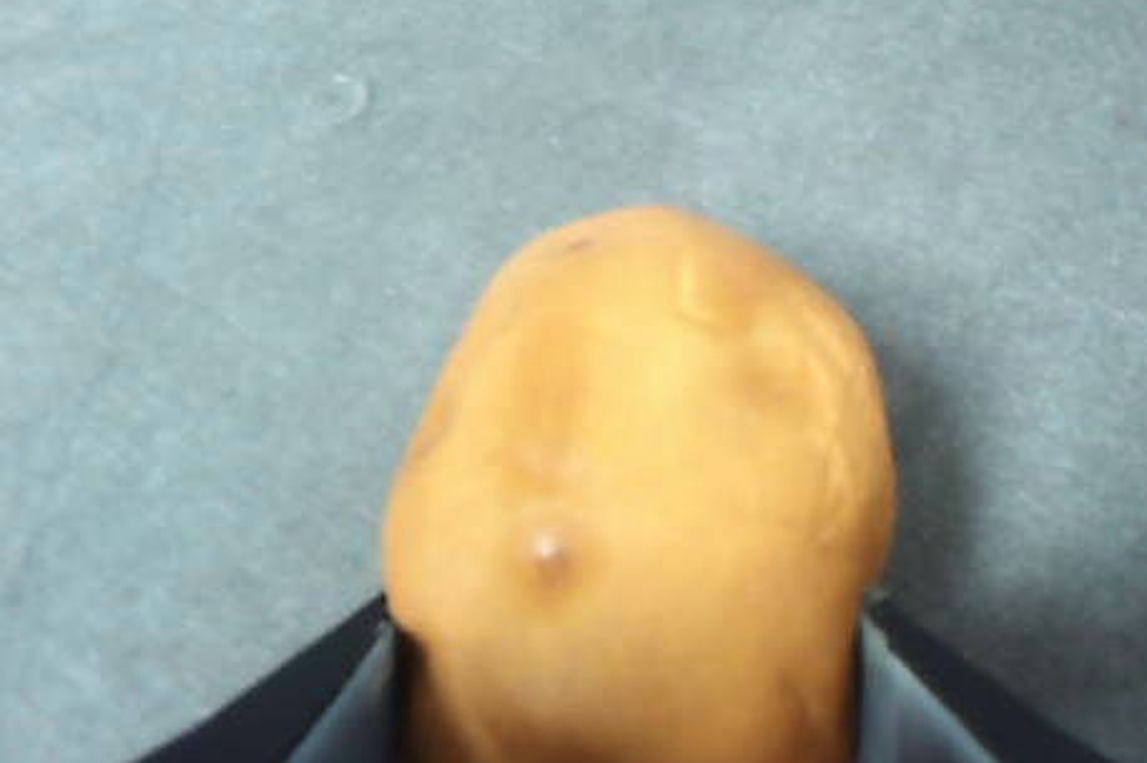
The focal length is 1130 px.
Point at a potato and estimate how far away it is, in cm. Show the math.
Pixel: (641, 505)
Opposite edges: (385, 531), (859, 604)
Apparent span = √((859 - 385)² + (604 - 531)²) = 480 px
Actual span ≈ 5.1 cm
Distance = focal length × actual span / apparent span = 1130 × 5.1 / 480 = 12.0 cm
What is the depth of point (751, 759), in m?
0.11
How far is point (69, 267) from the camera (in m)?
0.23
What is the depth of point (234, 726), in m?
0.10
